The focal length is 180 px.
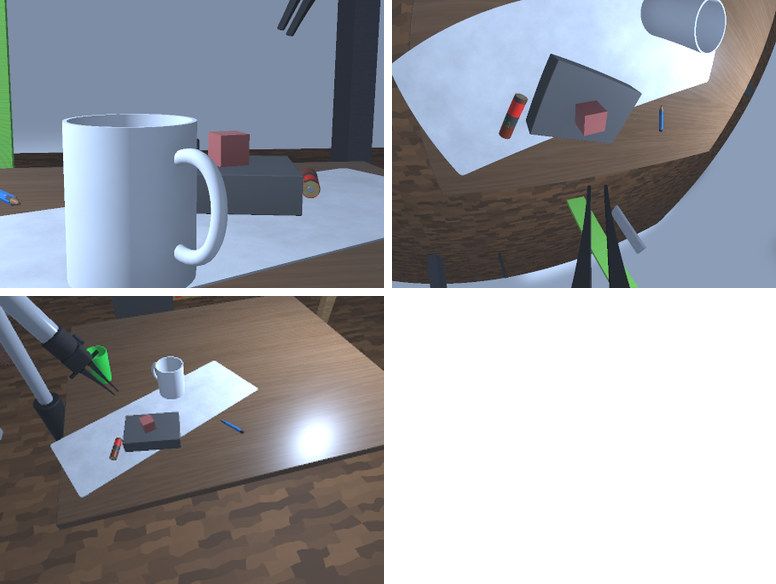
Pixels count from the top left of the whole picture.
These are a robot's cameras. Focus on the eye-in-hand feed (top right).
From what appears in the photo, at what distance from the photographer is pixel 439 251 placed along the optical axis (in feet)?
5.009

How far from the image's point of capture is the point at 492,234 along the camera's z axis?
170.6 centimetres

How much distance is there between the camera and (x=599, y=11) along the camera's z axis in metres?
0.210

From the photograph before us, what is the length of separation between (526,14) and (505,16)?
0.086 feet

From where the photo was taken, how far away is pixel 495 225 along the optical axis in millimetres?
1609

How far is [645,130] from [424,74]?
46.8 cm

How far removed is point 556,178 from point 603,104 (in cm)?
21.9

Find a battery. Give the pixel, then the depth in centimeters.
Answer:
(513, 115), 24.4 centimeters

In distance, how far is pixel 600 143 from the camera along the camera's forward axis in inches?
15.69

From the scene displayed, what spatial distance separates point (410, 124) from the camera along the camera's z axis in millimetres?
698

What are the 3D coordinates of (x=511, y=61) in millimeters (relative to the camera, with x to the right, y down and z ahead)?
(-100, -109, 213)

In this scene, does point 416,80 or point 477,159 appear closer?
point 416,80

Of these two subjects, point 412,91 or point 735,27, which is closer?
point 412,91

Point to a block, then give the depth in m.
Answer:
(590, 118), 0.237 m

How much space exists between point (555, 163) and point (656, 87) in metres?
0.273

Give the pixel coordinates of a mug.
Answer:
(682, 15)

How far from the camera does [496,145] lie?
28.7 centimetres

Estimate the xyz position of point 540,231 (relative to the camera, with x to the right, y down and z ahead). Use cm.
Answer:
(-57.1, 110.5, 207.3)

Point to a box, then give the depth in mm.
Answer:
(574, 89), 238 mm

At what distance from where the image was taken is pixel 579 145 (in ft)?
1.231

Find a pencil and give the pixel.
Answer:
(660, 118)

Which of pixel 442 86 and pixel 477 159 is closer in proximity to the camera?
pixel 442 86
